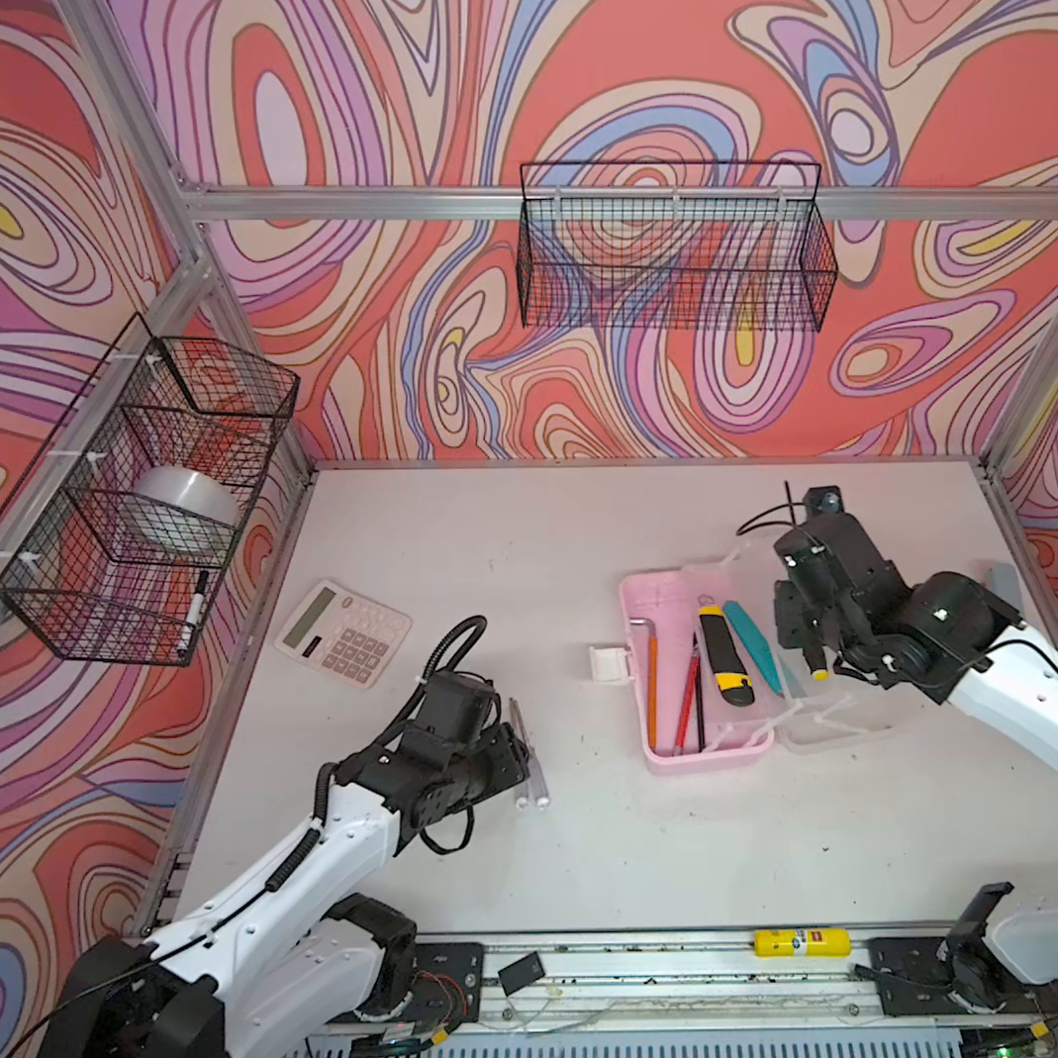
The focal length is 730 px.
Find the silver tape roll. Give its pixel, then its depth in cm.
(179, 495), 75.0 cm
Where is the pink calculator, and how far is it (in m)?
(338, 629), 0.999 m
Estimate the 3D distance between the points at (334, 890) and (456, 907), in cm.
32.5
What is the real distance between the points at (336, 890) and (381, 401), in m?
0.825
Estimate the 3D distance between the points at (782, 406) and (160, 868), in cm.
107.9
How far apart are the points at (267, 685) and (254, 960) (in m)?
0.578
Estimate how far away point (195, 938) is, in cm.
44.1
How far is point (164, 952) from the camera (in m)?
0.429
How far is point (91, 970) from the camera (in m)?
0.413
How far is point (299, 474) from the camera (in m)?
1.256
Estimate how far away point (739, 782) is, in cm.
89.1
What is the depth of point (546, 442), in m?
1.255
